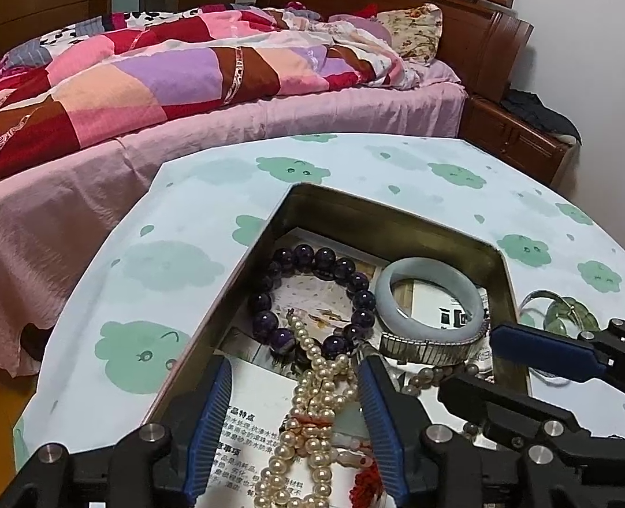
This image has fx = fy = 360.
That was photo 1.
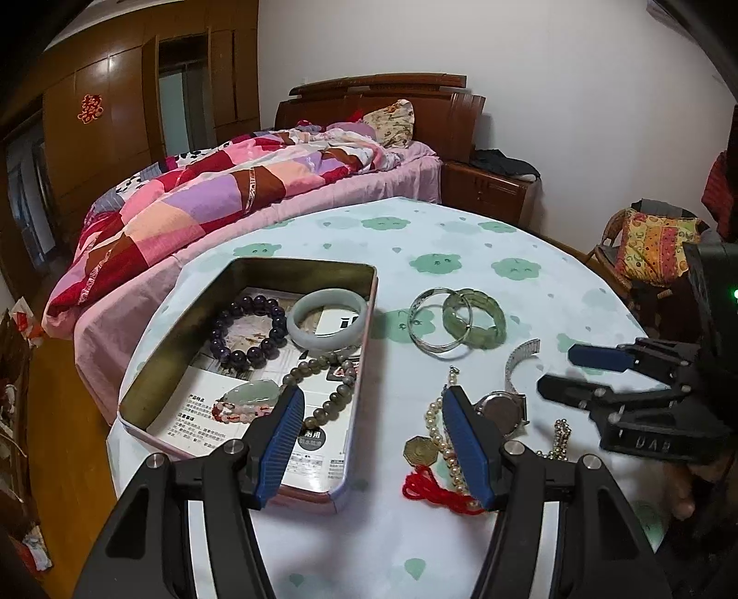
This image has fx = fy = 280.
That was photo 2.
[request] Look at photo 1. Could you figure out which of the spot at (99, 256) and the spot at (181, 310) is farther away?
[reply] Looks like the spot at (99, 256).
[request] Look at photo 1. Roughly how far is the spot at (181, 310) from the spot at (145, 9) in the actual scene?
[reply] Looks like 388.9cm.
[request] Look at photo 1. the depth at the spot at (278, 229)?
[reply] Somewhere near 22.1cm.
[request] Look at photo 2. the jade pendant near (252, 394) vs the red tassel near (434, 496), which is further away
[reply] The jade pendant.
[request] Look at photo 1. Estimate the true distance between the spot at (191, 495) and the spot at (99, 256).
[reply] 22.0cm or so.
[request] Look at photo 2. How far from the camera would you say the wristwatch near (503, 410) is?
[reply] I'd estimate 16.9cm.
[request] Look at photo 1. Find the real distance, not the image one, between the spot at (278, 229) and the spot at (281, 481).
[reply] I'd say 14.6cm.
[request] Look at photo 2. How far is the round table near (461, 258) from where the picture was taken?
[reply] Estimated at 34.2cm.
